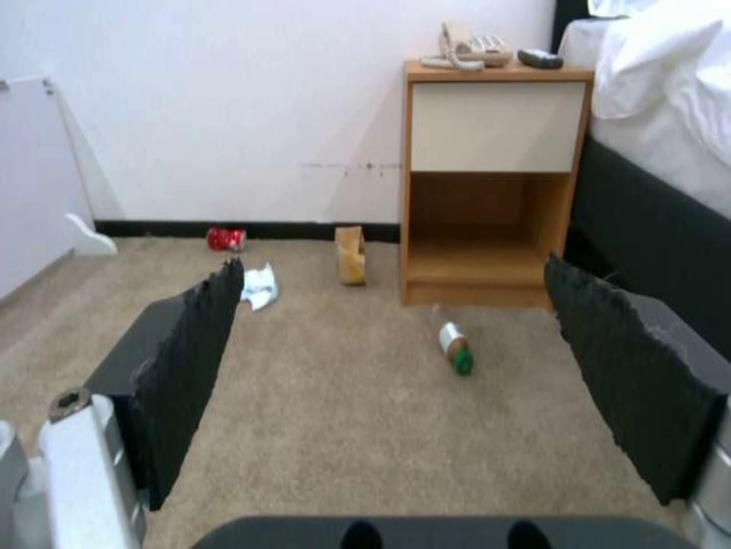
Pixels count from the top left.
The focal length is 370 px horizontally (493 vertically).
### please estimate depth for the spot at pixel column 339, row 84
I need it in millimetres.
It's about 1078 mm away.

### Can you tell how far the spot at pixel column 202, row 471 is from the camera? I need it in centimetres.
Approximately 62.6 cm.

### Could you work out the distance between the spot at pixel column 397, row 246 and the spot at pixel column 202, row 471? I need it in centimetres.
Around 77.9 cm.

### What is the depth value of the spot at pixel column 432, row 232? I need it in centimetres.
I'd say 113.6 cm.

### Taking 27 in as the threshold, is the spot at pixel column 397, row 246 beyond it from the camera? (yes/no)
yes

